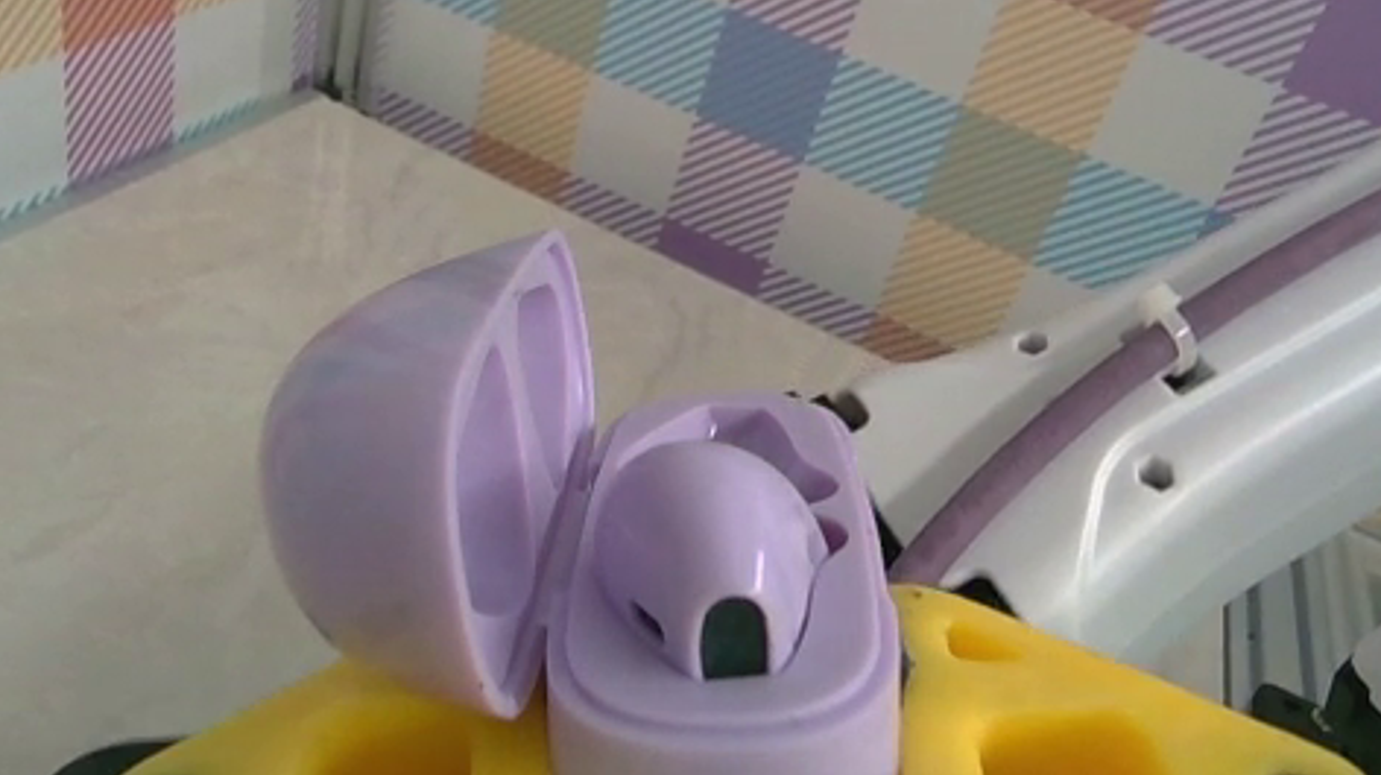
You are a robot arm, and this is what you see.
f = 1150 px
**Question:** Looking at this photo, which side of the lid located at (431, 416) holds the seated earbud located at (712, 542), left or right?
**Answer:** right

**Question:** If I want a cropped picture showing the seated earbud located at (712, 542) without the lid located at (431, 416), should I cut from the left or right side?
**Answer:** left

